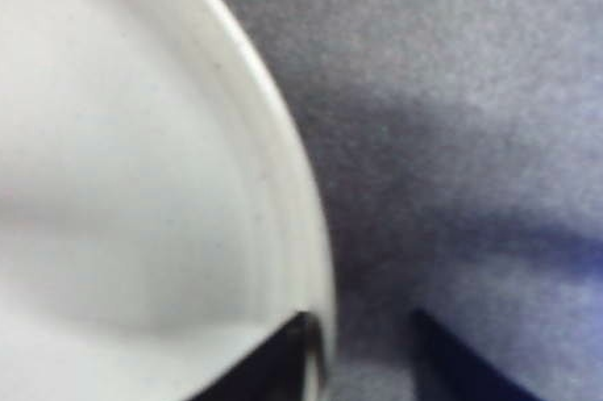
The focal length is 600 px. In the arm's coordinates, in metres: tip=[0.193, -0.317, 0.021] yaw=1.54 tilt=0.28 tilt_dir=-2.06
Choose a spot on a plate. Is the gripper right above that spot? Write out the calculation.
Plate: at (86, 182)
Where the gripper would land: (374, 306)
Gap right in the picture ≈ -0.067 m
Gap up in the picture ≈ 0.030 m
Picture right, in the arm's axes = (cos(yaw), sin(yaw)) = (cos(1.54), sin(1.54)) = (0.031, 1.000)
Picture up, in the arm's axes = (-sin(yaw), cos(yaw)) = (-1.000, 0.031)
Move = gap right · picture right + gap up · picture up = -0.067 · (0.031, 1.000) + 0.030 · (-1.000, 0.031) = (-0.032, -0.066) m
New position = tip + move = (0.193, -0.317) + (-0.032, -0.066) = (0.161, -0.383) m
Length of the move = √((-0.032)² + (-0.066)²) = 0.073 m
Lined up (within 0.02 m)? 0.073 ≥ 0.02, so no
